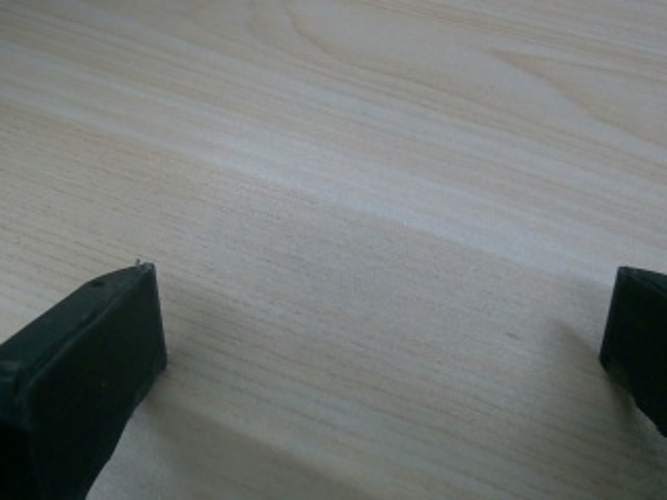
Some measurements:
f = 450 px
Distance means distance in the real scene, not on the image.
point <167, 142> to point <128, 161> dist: 1 cm
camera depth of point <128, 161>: 12 cm
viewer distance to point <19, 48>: 14 cm
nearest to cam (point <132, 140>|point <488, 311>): point <488, 311>
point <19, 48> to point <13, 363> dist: 13 cm
